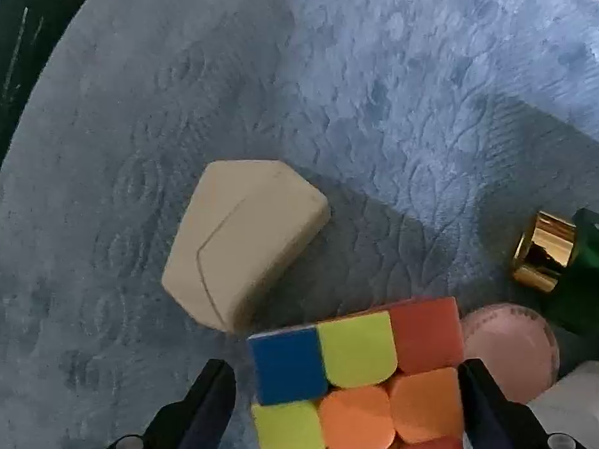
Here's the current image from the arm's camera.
Operator: in this photo, which way does the beige case seen at 244,240 have to slide to end up at the colourful puzzle cube seen at 362,406: right or left?
a) left
b) right
Robot: b)
Operator: Down or up in the picture: which way must the beige case seen at 244,240 go to end up at the colourful puzzle cube seen at 362,406?
a) down
b) up
Robot: a)
